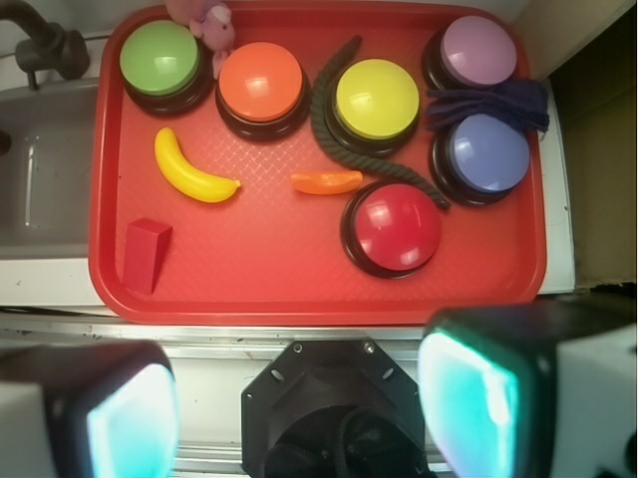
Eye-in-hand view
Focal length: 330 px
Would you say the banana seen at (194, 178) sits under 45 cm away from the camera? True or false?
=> True.
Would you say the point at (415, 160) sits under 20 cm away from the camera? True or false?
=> False.
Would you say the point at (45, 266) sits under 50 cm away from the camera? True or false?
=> True.
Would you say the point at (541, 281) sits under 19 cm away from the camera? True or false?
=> False.
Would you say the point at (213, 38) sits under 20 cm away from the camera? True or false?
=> False.
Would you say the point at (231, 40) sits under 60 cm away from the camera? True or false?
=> True.
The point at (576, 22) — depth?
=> 22.8 cm.
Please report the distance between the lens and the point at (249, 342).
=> 28.7 cm.
